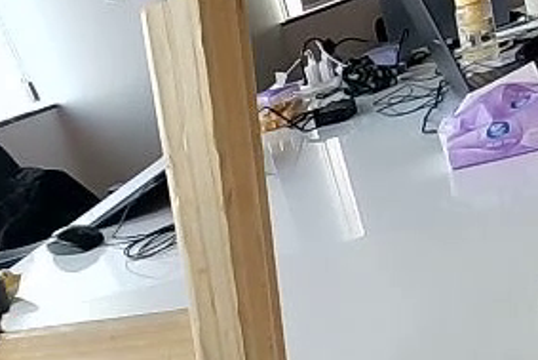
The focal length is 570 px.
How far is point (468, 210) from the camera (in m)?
0.554
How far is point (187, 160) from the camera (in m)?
0.156
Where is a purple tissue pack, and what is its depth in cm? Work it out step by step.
Pixel: (500, 120)
Edge pixels: (487, 85), (510, 156)
Apparent size = √((510 − 487)² + (156 − 85)²) = 75 px
Physical size ≈ 8.4 cm
Depth = focal length × physical size / apparent size = 570 × 8.4 / 75 = 63.8 cm
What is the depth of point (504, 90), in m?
0.644
